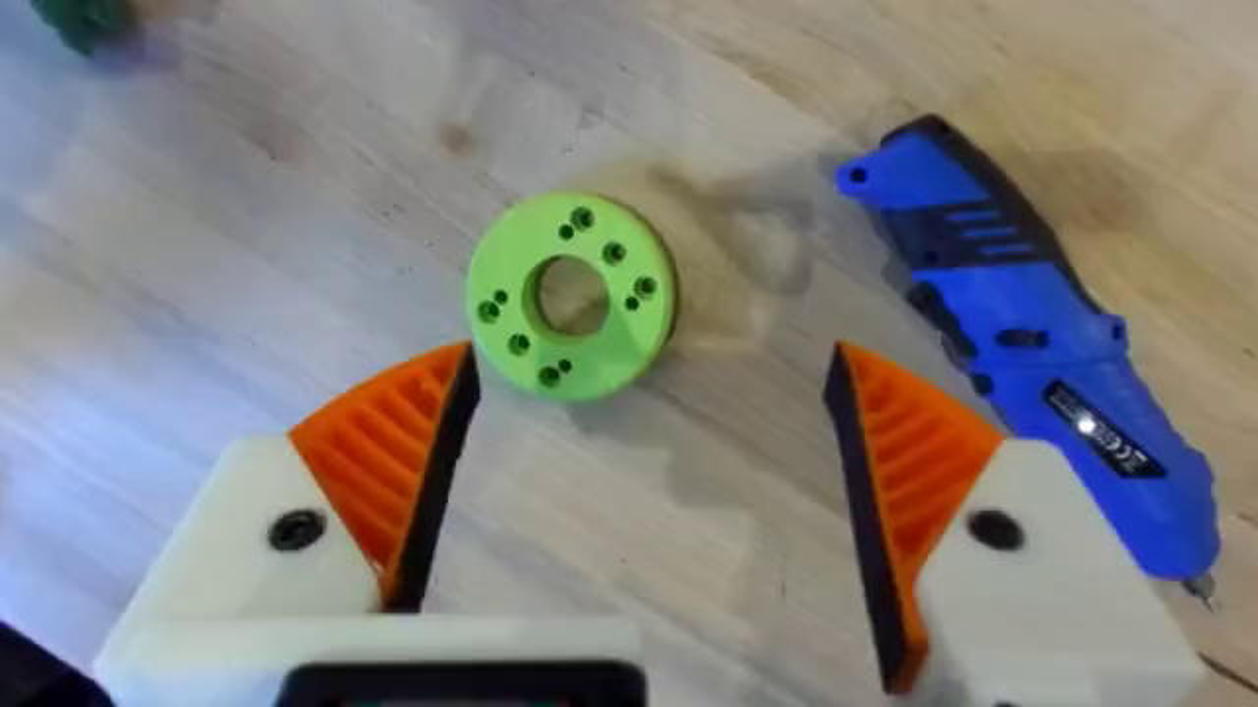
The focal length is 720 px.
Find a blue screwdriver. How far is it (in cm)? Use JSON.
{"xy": [1023, 376], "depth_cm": 26.0}
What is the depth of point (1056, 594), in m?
0.107
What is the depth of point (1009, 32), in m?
0.280
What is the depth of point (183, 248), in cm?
35.2
